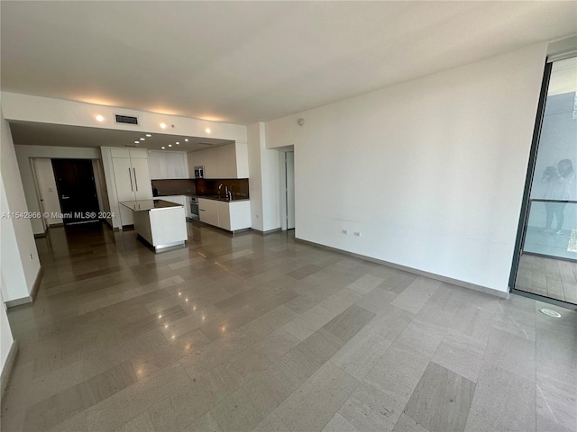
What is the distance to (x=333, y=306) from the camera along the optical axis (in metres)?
2.66

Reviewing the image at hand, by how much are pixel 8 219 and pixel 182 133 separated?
2959mm

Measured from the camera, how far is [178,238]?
16.4ft

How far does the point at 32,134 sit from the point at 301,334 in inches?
240

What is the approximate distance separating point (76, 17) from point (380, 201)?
389 centimetres

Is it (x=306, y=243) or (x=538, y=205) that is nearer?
(x=538, y=205)

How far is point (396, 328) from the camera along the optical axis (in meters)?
2.28

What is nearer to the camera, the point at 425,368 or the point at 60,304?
the point at 425,368

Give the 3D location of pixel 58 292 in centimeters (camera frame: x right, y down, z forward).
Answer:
(-308, 103, 306)

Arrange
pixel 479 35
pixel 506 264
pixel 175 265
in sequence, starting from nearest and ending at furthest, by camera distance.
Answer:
pixel 479 35 → pixel 506 264 → pixel 175 265

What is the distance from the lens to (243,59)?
2.48m

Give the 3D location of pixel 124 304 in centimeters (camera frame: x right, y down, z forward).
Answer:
(-196, 106, 274)

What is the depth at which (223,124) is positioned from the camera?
538 centimetres

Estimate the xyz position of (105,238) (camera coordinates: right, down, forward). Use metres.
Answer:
(-4.63, 0.56, 5.80)

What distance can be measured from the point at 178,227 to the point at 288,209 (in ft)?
8.96

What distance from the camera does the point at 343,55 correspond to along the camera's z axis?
244 cm

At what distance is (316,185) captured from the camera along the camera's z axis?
4.62m

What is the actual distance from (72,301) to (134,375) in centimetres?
186

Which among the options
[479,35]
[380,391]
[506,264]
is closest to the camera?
[380,391]

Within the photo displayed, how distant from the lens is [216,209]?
21.0ft

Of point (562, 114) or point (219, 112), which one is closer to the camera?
point (562, 114)

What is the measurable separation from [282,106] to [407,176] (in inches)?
99.1

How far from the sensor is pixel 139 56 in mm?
2348
